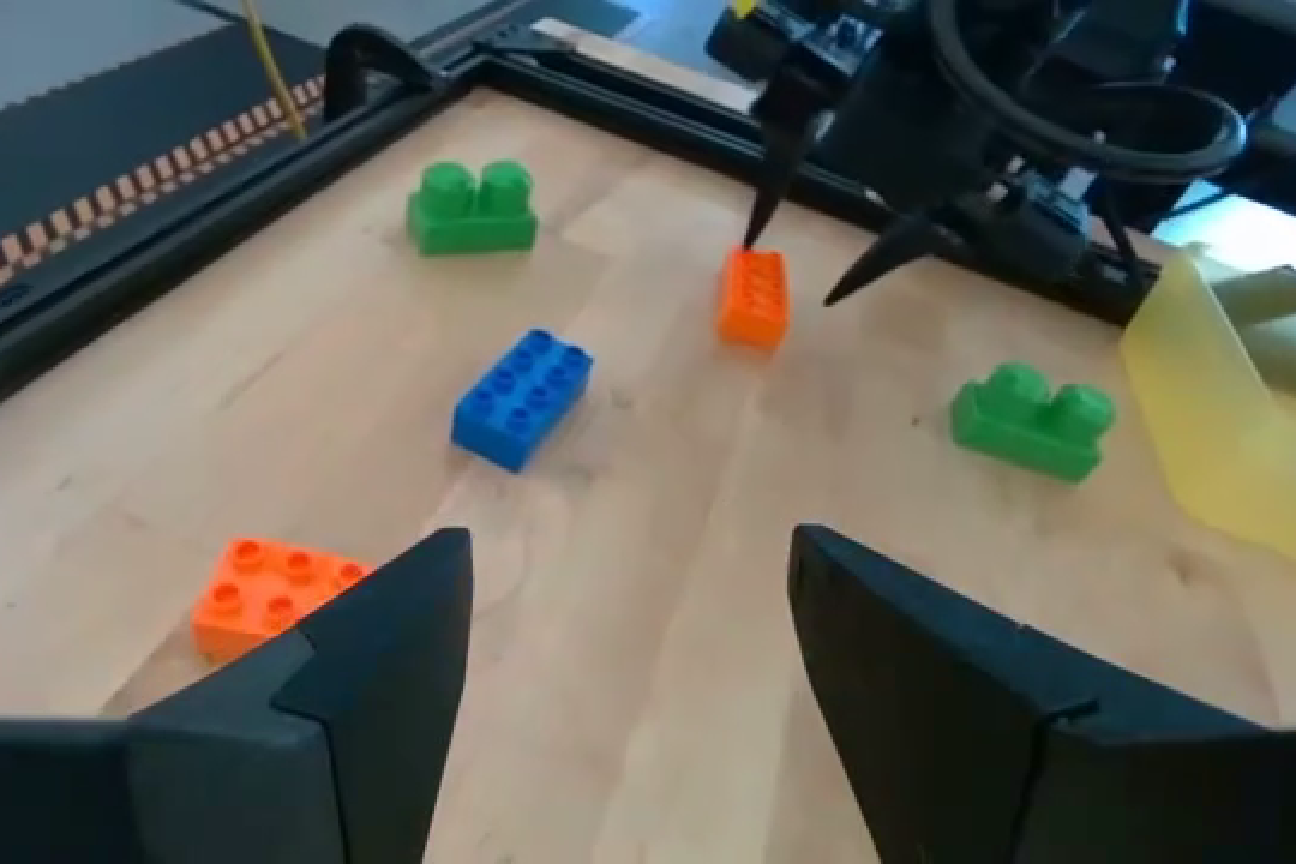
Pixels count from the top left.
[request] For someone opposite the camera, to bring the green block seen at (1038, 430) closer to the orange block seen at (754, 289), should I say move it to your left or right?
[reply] Right
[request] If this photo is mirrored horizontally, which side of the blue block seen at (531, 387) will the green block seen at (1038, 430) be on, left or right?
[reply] Left
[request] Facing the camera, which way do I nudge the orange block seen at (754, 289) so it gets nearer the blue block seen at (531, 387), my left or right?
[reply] Right
